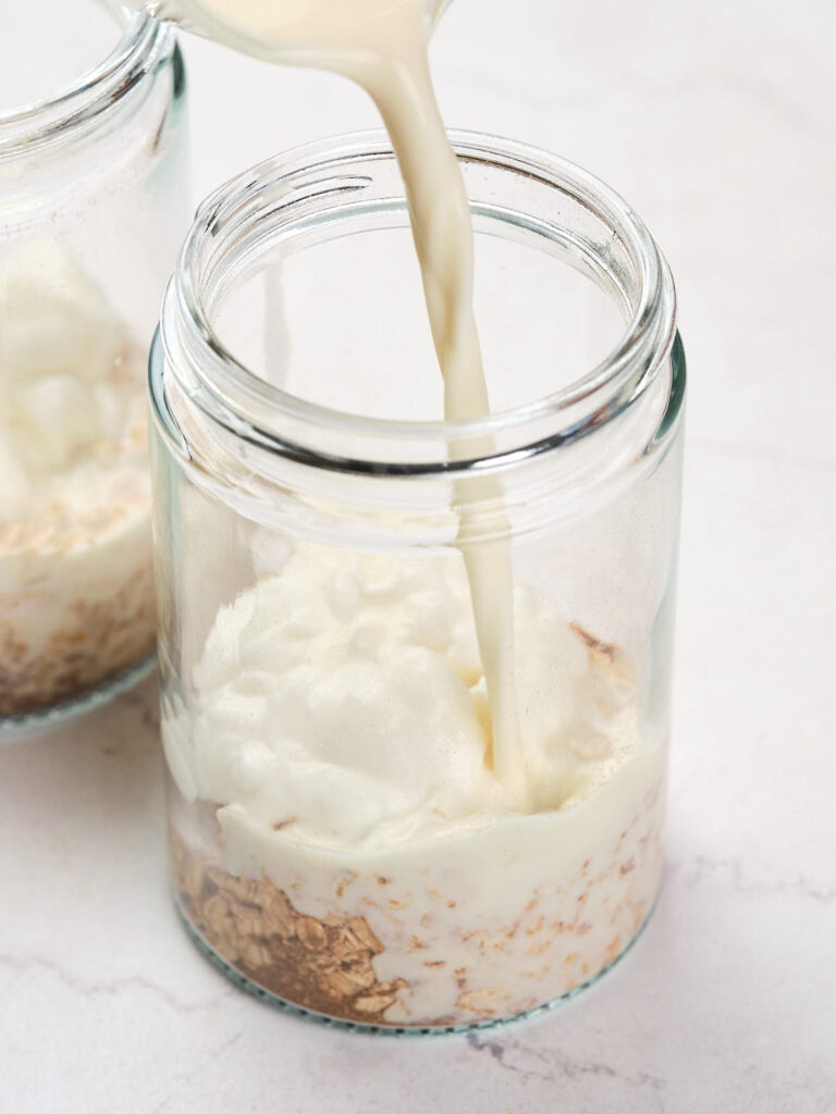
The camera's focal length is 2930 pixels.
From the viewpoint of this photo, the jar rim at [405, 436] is 43.8 cm away.
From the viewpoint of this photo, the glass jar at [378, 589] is 48.9 cm away.
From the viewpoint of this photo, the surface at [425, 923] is 47.8 cm away.
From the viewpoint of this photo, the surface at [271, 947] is 49.4 cm away.
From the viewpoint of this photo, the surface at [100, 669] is 55.3 cm away.
